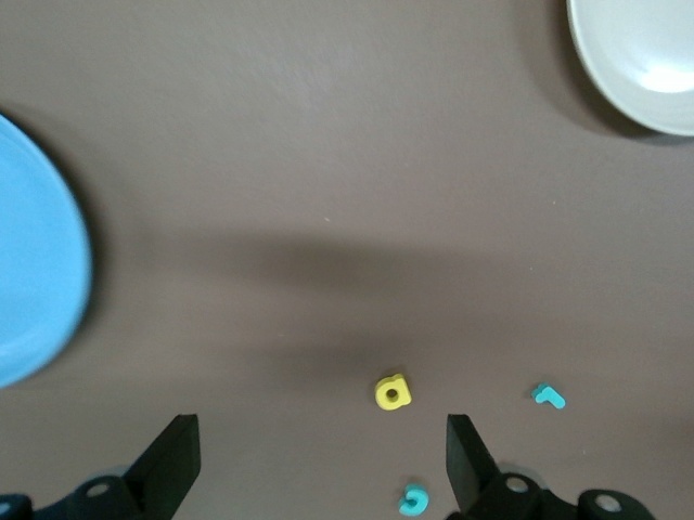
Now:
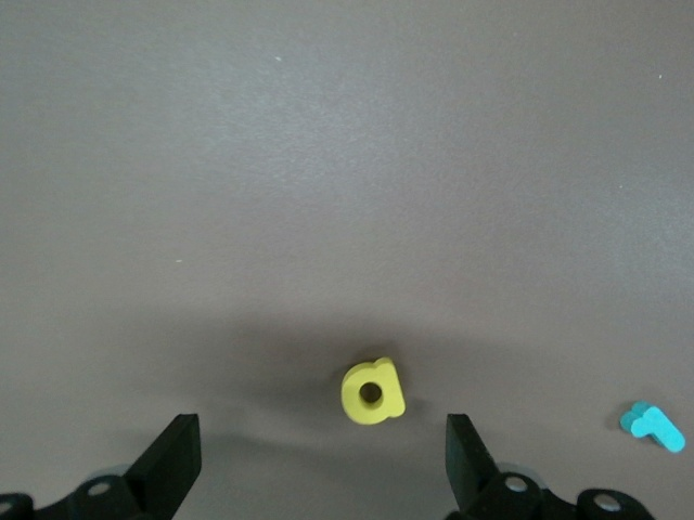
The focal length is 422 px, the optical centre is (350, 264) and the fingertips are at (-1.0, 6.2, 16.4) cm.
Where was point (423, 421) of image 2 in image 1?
[421, 405]
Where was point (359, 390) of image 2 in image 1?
[385, 393]
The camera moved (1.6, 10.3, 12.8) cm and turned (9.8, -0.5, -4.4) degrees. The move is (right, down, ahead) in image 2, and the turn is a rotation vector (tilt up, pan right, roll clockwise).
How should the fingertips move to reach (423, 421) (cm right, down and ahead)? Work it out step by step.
Same point in image 1: (421, 405)
Lens distortion: small
Corrected for the turn = (421, 405) rotated by (-9.8, 0.5, 4.4) degrees = (416, 497)
Shift in y = 497 − 421 = 76 px
Pixels from centre = 497 − 264 = 233 px
Depth = (focal length × move down − pixels from centre × move ahead) / shift = (422 × 10.3 − 233 × 12.8) / 76 = (4346.6 − 2982.4) / 76 = 1364.2 / 76 = 17.9 cm
Right of the camera = (x − centre x) × depth / focal length = (423 − 350) × 17.9 / 422 = 3.1 cm
Down from the camera = (y − centre y) × depth / focal length = (421 − 264) × 17.9 / 422 = 6.7 cm
Offset = (right, down, depth) − fingertips = (3.1, 6.7, 17.9) − (-1.0, 6.2, 16.4) = (4.1, 0.5, 1.5) cm
Between the fingers? no
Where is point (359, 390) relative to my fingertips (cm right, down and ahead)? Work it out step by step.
Same point in image 1: (385, 393)
Lens distortion: small
Corrected for the turn = (385, 393) rotated by (-9.8, 0.5, 4.4) degrees = (378, 480)
Shift in y = 480 − 390 = 90 px
Pixels from centre = 480 − 264 = 216 px
Depth = (focal length × move down − pixels from centre × move ahead) / shift = (422 × 10.3 − 216 × 12.8) / 90 = (4346.6 − 2764.8) / 90 = 1581.8 / 90 = 17.6 cm
Right of the camera = (x − centre x) × depth / focal length = (359 − 350) × 17.6 / 422 = 0.4 cm
Down from the camera = (y − centre y) × depth / focal length = (390 − 264) × 17.6 / 422 = 5.3 cm
Offset = (right, down, depth) − fingertips = (0.4, 5.3, 17.6) − (-1.0, 6.2, 16.4) = (1.4, -0.9, 1.2) cm
Between the fingers? maybe
